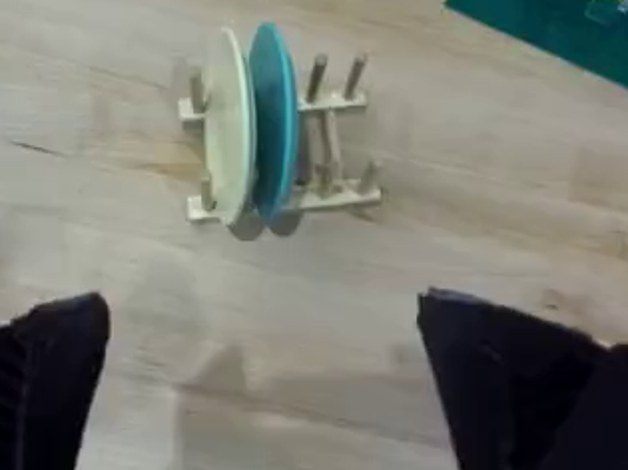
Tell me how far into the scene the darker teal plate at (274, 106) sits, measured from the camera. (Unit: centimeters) 40.3cm
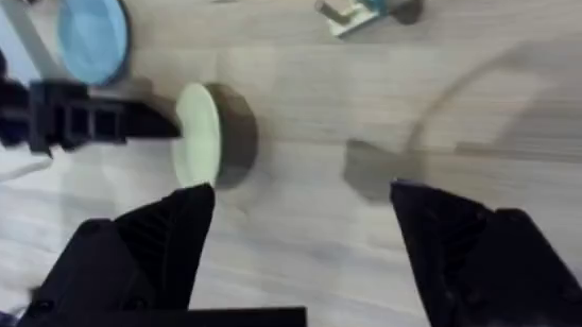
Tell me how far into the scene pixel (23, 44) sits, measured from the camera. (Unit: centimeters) 35.7cm
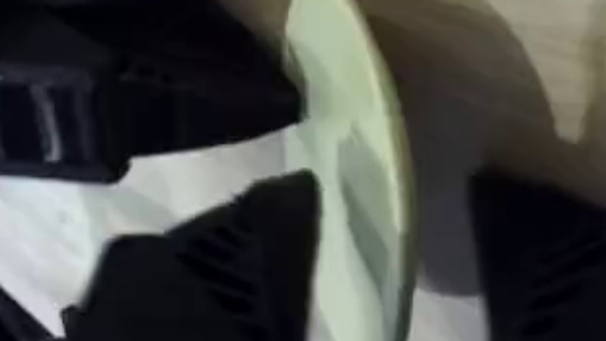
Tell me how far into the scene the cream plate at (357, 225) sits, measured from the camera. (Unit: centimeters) 19.3cm
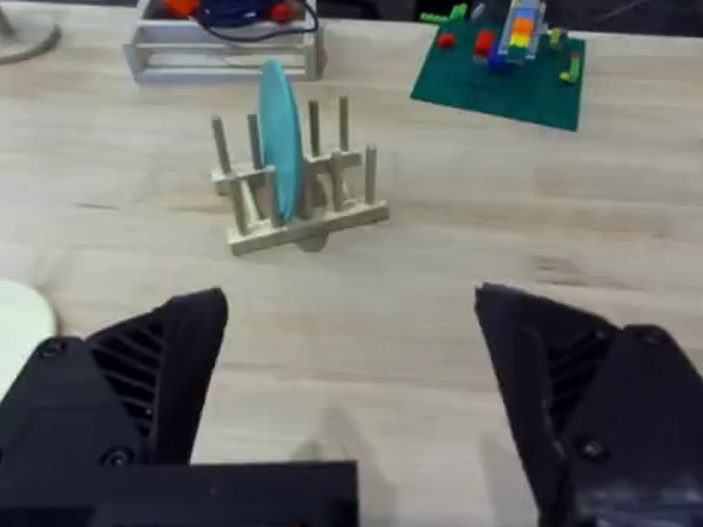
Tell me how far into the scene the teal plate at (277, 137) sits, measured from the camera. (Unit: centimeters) 38.5cm
